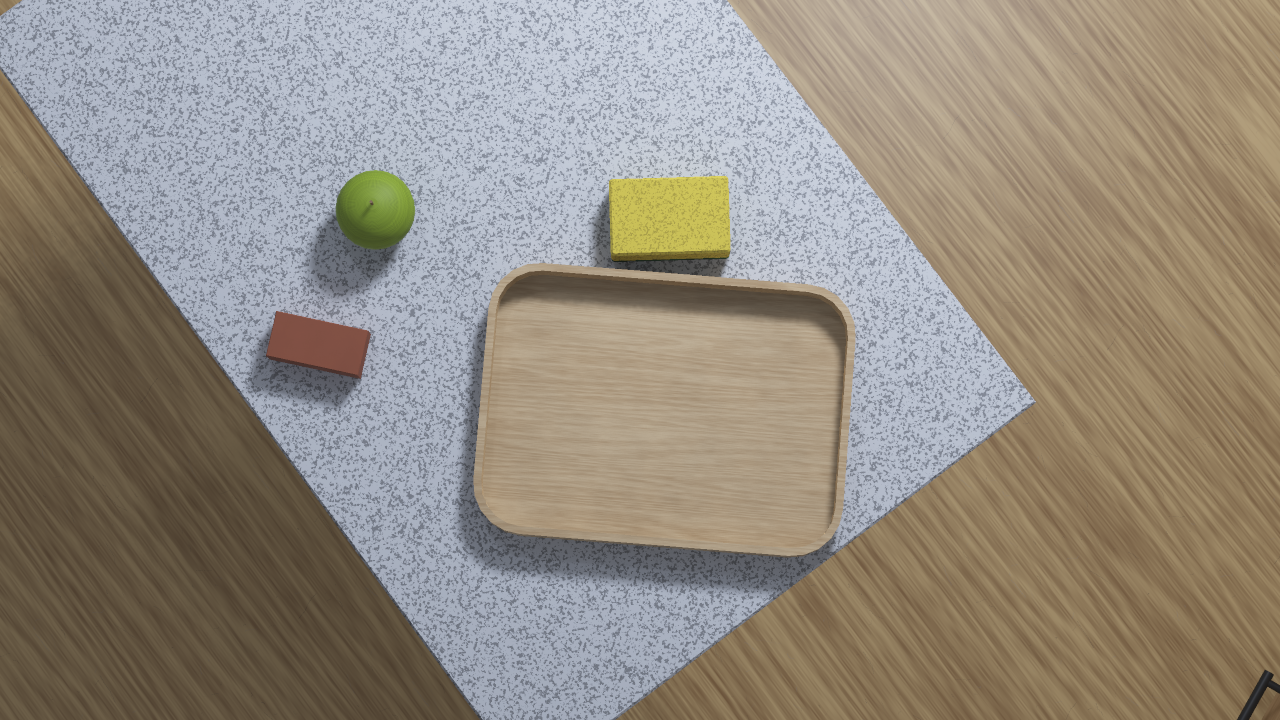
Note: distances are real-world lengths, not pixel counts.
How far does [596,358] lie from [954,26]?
3.088 feet

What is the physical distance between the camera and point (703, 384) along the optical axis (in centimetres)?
250.2

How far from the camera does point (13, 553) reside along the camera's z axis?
3.221m

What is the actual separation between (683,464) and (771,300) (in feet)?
0.509

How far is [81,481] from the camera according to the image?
10.597 ft

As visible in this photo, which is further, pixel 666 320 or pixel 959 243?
pixel 959 243

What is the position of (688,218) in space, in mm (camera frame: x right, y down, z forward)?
(40, -117, 2484)

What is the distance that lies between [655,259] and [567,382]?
12.6cm

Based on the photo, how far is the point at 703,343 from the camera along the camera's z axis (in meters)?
2.506

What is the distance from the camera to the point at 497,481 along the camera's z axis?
2.493 metres

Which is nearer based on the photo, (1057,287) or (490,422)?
(490,422)

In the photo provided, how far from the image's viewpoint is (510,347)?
98.65 inches

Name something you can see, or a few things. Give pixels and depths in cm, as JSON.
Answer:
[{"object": "tray", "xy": [665, 410], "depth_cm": 249.9}, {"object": "block", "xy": [318, 344], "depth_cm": 248.3}]

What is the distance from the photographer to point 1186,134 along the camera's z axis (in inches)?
128.81

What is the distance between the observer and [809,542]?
248.6 cm

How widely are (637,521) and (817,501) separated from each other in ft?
0.491

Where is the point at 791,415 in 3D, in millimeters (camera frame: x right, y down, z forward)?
(125, 46, 2499)
